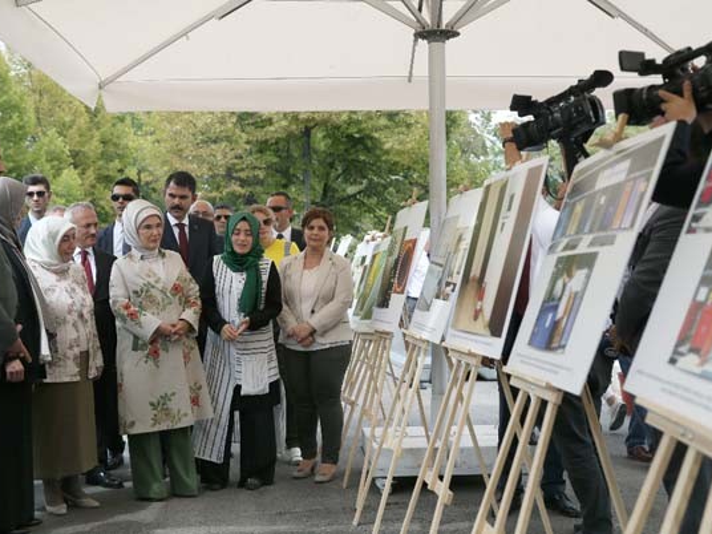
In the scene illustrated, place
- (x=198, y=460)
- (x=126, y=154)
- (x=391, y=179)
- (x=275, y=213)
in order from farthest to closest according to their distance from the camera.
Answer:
1. (x=126, y=154)
2. (x=391, y=179)
3. (x=275, y=213)
4. (x=198, y=460)

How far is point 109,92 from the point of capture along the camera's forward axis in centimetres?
695

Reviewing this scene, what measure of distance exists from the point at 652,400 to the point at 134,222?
12.7 ft

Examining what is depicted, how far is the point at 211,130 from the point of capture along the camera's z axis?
1881 centimetres

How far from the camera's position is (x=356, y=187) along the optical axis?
61.1 ft

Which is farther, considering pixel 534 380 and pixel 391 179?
pixel 391 179

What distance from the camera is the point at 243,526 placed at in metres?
4.80

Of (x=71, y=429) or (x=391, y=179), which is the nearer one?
(x=71, y=429)

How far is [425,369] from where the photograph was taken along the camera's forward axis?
1103 cm

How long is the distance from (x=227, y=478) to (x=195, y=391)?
690 millimetres

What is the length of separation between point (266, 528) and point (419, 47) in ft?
12.5

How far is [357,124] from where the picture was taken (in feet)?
57.6

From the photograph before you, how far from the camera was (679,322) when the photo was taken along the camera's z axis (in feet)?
6.87

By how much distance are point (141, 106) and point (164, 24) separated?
99 centimetres

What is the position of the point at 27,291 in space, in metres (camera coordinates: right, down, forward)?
(-1.69, 0.13, 4.59)

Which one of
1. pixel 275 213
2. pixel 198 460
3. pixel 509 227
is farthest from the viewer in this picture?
pixel 275 213

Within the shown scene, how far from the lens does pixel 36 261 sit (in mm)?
4992

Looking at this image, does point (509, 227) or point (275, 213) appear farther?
point (275, 213)

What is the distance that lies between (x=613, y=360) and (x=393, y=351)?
7044 mm

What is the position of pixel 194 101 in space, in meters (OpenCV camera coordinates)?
(-1.31, -1.34, 7.24)

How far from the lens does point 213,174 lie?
19297 mm

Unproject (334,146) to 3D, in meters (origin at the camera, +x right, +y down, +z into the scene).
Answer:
(-0.44, -2.41, 17.92)

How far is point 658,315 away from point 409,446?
354cm
